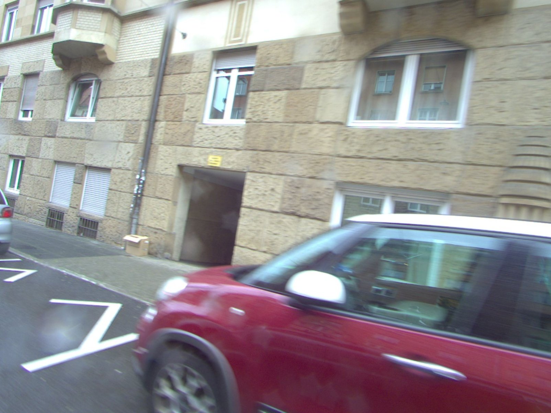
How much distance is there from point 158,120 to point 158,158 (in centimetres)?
102

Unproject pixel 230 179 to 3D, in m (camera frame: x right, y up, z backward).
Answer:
(-1.33, 0.77, -10.10)

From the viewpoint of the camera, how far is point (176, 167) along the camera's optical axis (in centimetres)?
871

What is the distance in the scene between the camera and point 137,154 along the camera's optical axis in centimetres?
949

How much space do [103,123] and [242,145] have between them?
5412mm

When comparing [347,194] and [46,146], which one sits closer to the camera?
[347,194]

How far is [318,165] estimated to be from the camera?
267 inches

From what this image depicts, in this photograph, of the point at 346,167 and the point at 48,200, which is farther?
the point at 48,200

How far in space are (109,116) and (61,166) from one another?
2946 mm

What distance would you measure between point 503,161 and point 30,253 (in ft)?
29.7

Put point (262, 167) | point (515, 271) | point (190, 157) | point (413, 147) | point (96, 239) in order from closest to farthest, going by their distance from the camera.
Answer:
1. point (515, 271)
2. point (413, 147)
3. point (262, 167)
4. point (190, 157)
5. point (96, 239)

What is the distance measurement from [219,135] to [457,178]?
5.12 m

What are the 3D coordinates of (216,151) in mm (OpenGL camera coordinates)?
(-1404, 1270, -8104)

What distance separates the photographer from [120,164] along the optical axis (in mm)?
9794

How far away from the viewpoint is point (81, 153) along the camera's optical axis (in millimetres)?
10752

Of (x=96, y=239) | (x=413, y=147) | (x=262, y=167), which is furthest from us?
(x=96, y=239)

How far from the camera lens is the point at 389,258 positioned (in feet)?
5.62

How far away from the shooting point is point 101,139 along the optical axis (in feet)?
34.0

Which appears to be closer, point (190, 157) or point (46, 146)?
point (190, 157)

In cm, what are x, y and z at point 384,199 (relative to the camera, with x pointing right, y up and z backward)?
(200, 13, -636)

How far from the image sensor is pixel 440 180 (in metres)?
5.71

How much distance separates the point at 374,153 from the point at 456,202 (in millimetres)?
1587

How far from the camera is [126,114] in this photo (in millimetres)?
9944
